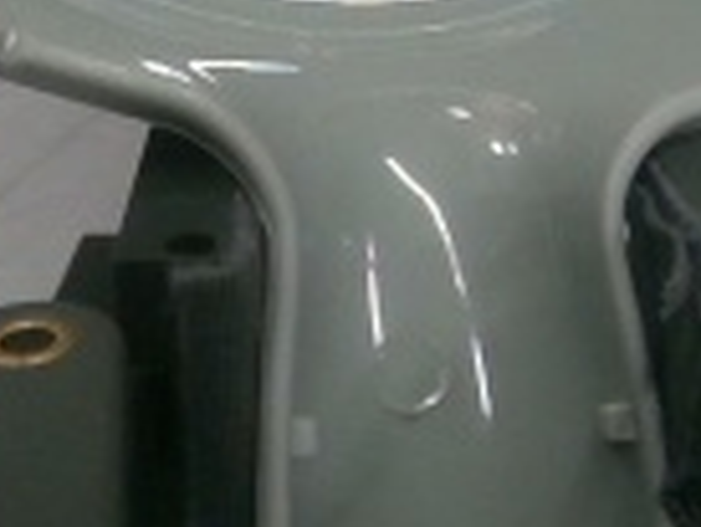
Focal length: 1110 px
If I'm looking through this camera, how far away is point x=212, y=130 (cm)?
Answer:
9.1 cm
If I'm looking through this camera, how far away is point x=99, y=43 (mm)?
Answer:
94 mm
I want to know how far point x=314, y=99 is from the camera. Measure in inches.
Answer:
4.0 in
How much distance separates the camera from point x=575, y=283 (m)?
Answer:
0.093 m
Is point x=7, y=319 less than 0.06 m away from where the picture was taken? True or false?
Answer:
false
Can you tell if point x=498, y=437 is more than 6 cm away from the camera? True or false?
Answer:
true
